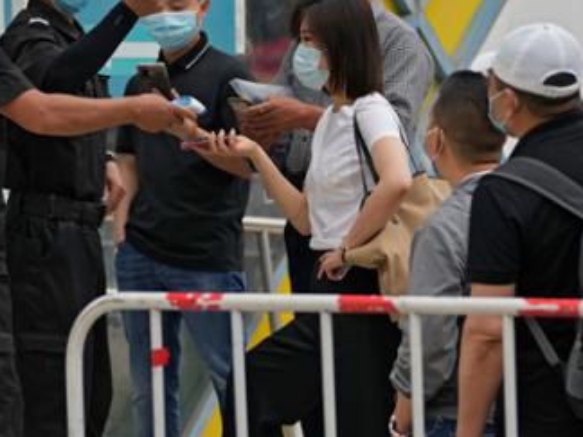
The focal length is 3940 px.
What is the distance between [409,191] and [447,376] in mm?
1111

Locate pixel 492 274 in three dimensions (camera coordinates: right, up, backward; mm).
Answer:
(463, -129, -9098)

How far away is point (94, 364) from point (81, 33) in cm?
104

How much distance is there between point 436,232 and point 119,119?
1.34 meters

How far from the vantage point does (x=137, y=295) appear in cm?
963

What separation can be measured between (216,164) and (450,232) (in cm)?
296

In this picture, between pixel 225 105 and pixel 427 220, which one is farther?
pixel 225 105

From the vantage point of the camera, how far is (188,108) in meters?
11.3

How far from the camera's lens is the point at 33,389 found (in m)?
12.1

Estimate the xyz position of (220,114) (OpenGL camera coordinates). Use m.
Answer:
(-0.24, 0.35, -13.07)

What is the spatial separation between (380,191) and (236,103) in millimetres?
1248

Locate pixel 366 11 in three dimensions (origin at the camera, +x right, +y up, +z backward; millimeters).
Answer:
(218, 605, -11533)

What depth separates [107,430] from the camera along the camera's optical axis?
51.1 feet

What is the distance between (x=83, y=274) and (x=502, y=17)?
250 inches

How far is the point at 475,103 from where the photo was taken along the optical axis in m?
10.2

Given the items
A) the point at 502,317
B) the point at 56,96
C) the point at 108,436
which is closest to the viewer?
the point at 502,317

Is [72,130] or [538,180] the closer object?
[538,180]

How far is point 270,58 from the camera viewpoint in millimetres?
17022

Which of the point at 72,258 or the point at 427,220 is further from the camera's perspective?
the point at 72,258

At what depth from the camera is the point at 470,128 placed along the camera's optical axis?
33.7ft

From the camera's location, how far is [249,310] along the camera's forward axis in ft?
31.5

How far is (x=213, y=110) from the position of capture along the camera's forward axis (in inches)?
514

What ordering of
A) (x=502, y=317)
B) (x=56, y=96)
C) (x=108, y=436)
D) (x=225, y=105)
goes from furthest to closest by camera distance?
(x=108, y=436), (x=225, y=105), (x=56, y=96), (x=502, y=317)
